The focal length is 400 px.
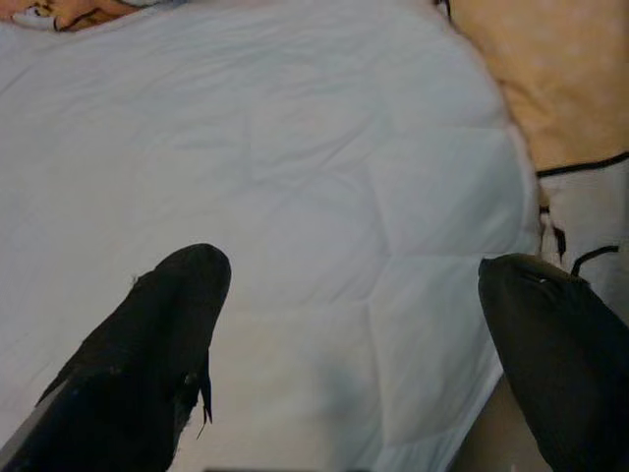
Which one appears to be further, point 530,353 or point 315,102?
point 315,102

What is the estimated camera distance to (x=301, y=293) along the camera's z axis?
0.885 ft

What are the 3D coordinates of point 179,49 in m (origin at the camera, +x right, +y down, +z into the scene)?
(-0.165, -0.225, 0.479)

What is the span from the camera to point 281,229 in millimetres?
299

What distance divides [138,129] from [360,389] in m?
0.34

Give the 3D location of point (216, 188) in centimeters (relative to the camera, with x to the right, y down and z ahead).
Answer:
(-8.4, -4.0, 33.8)

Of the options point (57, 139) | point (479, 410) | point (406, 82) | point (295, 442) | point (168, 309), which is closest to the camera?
point (168, 309)

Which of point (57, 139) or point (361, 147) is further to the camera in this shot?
point (57, 139)

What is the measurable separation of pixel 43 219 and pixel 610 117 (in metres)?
0.50

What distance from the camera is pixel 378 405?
245 millimetres

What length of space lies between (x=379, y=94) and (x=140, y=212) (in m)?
0.23

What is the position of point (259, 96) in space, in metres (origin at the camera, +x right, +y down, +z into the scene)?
(-0.055, -0.136, 0.391)

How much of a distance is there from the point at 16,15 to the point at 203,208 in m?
0.62

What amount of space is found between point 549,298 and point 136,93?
0.48m

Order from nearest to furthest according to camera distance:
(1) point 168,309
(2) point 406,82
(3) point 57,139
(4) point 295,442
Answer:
(1) point 168,309 < (4) point 295,442 < (2) point 406,82 < (3) point 57,139

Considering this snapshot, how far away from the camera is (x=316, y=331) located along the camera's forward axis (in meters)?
0.26

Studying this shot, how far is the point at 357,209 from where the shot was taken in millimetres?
294

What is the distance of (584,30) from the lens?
312 mm

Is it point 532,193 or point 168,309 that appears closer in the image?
point 168,309

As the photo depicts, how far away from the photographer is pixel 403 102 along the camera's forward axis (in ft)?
1.12

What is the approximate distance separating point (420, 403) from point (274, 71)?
0.33 m

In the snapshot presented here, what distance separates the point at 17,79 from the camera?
1.804 feet

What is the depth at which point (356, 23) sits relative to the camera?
416 millimetres
